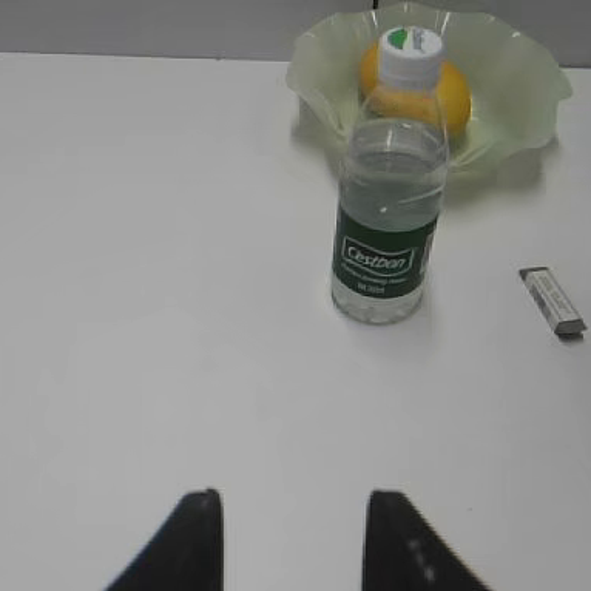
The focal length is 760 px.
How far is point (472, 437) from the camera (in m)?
0.421
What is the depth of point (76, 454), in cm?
40.7
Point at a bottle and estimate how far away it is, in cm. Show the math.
Pixel: (395, 161)
Opposite edges: (343, 165), (444, 184)
Span in pixels = √((444 - 343)² + (184 - 165)²) = 103 px
Physical span ≈ 5.4 cm
Distance from the camera = focal length · physical span / span in pixels = 760 · 5.4 / 103 = 39.8 cm
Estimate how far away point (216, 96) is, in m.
0.645
